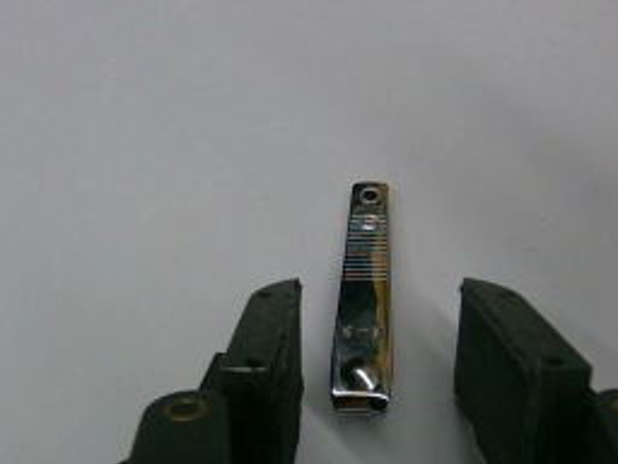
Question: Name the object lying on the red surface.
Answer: The surface is pale grey, not red; a nail clipper.

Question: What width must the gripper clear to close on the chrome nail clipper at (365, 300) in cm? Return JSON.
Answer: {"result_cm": 1.1}

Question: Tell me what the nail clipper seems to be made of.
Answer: It seems to be made of shiny metal.

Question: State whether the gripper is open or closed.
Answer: The gripper is open.

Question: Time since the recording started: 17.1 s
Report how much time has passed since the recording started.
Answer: 17.1 seconds have passed since the recording started.

